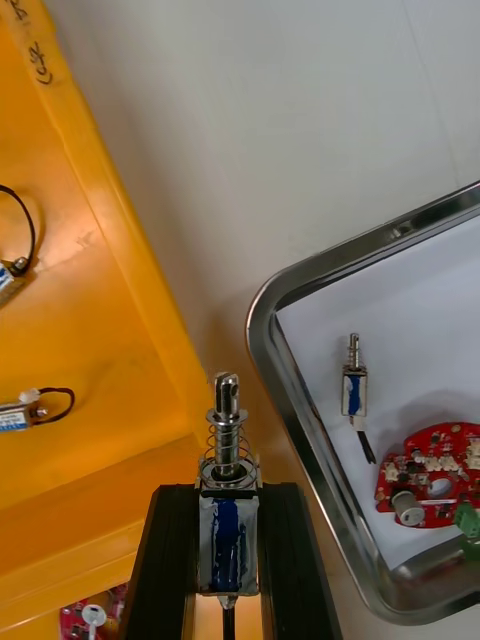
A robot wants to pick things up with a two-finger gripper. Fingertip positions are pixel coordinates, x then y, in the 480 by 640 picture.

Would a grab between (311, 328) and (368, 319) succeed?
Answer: No

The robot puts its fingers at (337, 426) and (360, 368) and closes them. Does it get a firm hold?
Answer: No

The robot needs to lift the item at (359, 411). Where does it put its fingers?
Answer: [[321, 407], [376, 397]]

